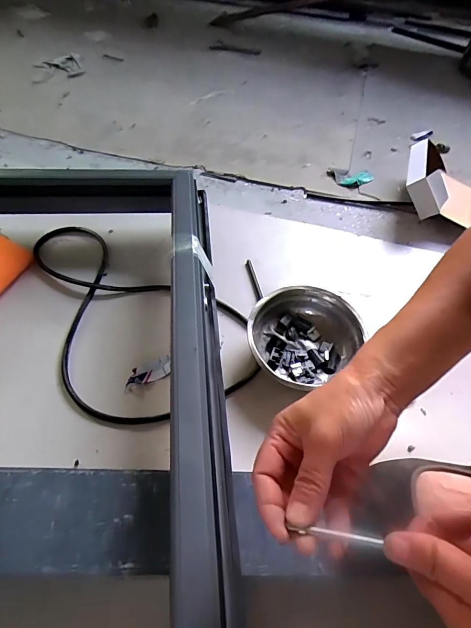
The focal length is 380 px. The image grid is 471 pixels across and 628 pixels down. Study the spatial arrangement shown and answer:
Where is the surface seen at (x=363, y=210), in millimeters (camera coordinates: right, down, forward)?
(302, -245, 887)

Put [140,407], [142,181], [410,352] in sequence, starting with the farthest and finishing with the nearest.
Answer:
[142,181] → [140,407] → [410,352]

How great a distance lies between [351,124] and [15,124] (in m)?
0.975

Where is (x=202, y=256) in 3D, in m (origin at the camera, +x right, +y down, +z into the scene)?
(-0.052, -0.090, 0.589)

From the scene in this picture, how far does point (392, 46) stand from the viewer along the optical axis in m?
1.624

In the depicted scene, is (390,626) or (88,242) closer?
(390,626)

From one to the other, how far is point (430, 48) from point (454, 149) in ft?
2.778

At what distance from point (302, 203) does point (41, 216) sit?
56.4 cm

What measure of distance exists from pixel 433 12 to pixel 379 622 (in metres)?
2.391

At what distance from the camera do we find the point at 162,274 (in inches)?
27.53

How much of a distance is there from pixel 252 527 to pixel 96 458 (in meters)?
0.224

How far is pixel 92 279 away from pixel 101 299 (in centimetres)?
4.9

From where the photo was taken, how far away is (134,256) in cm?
73.4

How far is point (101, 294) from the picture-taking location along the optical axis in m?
0.658

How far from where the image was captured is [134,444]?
510mm

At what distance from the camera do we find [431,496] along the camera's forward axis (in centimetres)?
38.8

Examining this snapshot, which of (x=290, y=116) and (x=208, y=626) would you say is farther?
(x=290, y=116)

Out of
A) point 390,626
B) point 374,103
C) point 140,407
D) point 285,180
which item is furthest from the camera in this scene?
point 374,103

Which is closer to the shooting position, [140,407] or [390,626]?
[390,626]

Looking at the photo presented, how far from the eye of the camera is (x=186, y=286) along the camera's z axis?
541 millimetres

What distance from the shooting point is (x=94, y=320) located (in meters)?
0.615

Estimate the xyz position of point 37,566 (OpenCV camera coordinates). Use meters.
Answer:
(-0.194, 0.247, 0.366)

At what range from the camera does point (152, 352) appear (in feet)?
1.948
